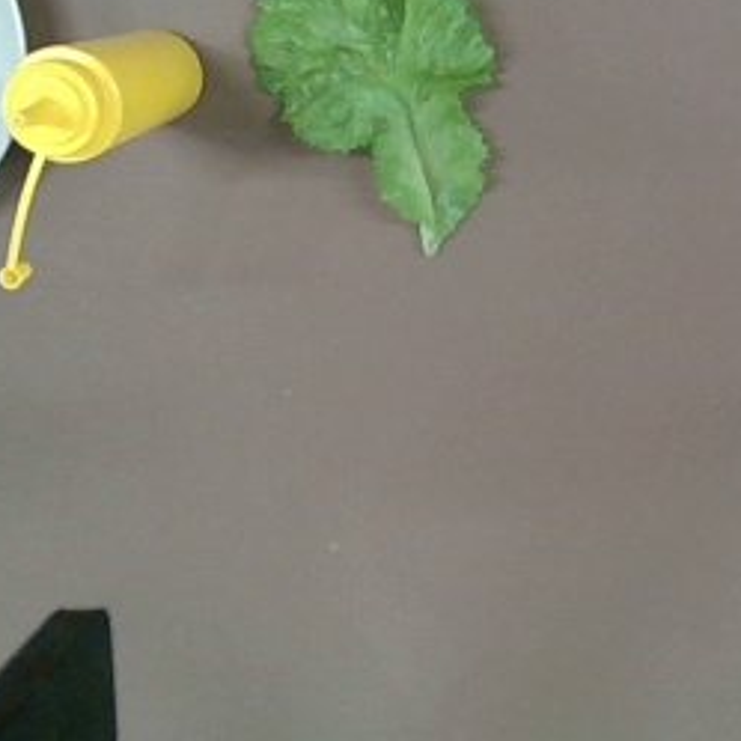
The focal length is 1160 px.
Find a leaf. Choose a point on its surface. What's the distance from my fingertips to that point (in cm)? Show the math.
Where the fingertips would meet: at (461, 644), depth ≈ 16.4 cm
Leaf: at (367, 43), depth ≈ 58.2 cm
Ahead = object depth - fingertip depth = 58.2 - 16.4 = 41.8 cm
Right of the fingertips ≈ -7.5 cm
Down from the fingertips ≈ -15.2 cm
Straight-line distance = √(ahead² + right² + down²) = √(41.8² + (-7.5)² + (-15.2)²) = 45.1 cm
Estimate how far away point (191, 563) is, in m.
0.663
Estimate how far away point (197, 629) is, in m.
0.672
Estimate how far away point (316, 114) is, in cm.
58.7
